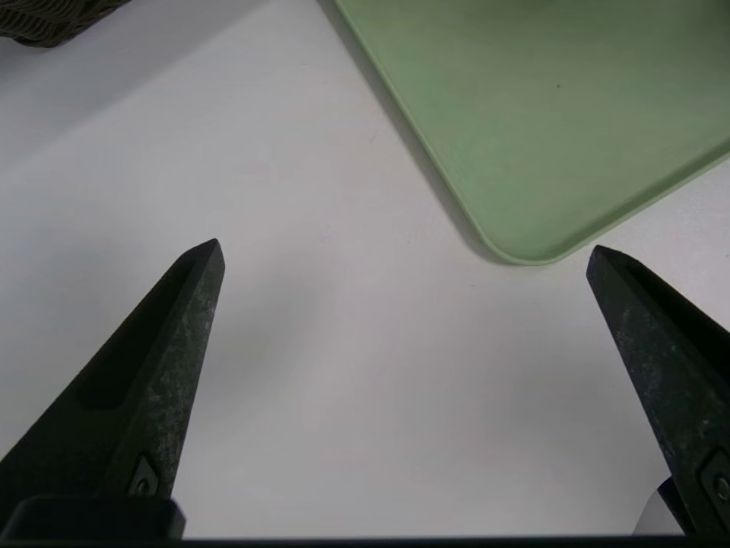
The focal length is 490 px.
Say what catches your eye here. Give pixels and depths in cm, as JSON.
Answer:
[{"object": "table", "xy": [108, 189], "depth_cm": 30.0}]

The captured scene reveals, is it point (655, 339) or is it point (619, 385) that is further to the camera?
point (619, 385)

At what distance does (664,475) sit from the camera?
28.0 centimetres

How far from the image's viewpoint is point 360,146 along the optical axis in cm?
29.5

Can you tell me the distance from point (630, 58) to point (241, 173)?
0.241m

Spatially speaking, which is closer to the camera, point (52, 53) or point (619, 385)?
point (619, 385)

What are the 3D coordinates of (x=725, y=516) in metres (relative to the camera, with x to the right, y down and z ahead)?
(0.058, 0.039, 0.078)

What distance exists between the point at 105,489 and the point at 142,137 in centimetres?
28.0

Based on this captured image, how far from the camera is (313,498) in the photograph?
0.945 feet

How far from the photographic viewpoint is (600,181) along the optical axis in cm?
28.5

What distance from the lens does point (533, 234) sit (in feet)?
0.937

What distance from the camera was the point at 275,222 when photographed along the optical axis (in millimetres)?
295

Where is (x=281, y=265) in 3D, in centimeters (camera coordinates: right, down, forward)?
(-5.0, -0.5, 29.4)

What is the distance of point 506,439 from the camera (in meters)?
0.285

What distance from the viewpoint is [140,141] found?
0.986ft

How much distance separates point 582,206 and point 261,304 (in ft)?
0.646

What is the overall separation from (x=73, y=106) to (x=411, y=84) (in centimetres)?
20.9

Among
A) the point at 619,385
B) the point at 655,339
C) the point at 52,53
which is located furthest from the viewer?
the point at 52,53
